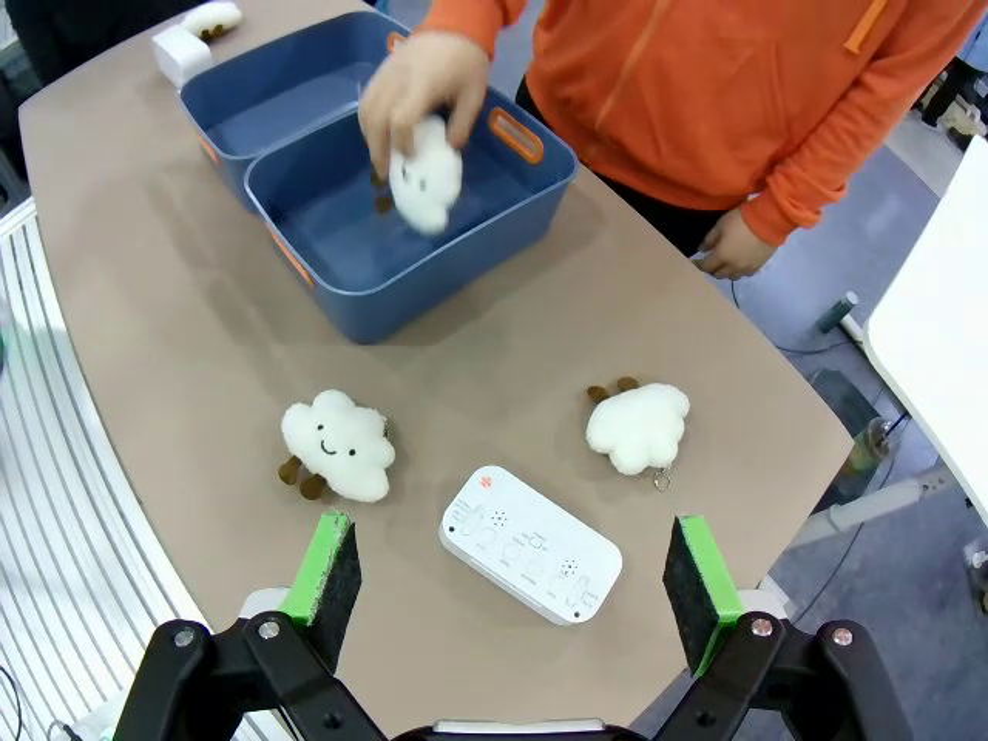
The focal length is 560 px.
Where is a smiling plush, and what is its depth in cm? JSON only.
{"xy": [334, 436], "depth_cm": 42.4}
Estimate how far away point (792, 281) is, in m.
1.823
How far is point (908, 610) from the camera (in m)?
1.325
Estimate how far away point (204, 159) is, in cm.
58.2
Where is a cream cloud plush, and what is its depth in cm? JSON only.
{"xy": [636, 428], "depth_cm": 46.4}
